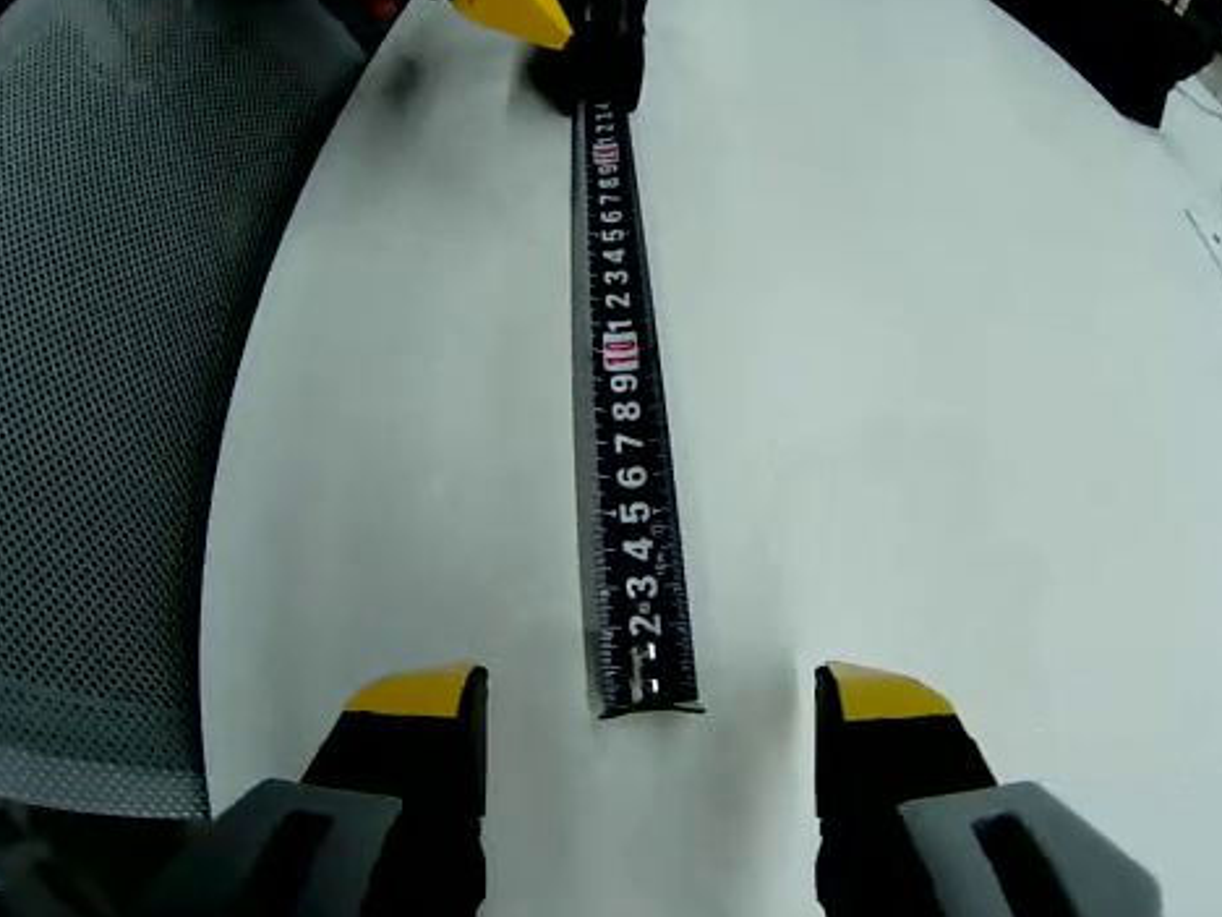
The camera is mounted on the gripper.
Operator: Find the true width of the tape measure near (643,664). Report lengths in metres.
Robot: roughly 0.024 m
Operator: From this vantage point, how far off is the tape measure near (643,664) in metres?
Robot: roughly 0.124 m
